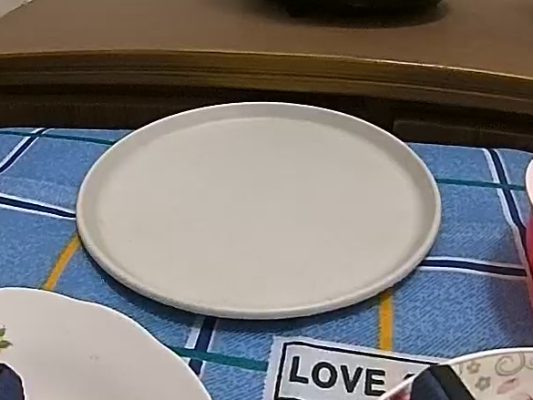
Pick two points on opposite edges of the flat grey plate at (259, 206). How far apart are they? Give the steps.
Actual size ≈ 20.0 cm
Opposite edges: (76, 211), (441, 211)
Apparent size = 441 - 76 = 365 px
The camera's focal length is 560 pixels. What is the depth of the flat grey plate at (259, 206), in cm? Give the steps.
Depth = focal length × actual size / apparent size = 560 × 20.0 / 365 = 30.7 cm
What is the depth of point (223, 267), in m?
0.273
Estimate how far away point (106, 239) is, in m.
0.295
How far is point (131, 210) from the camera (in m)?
0.314
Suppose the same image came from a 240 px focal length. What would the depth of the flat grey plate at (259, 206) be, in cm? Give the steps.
Depth = focal length × actual size / apparent size = 240 × 20.0 / 365 = 13.2 cm
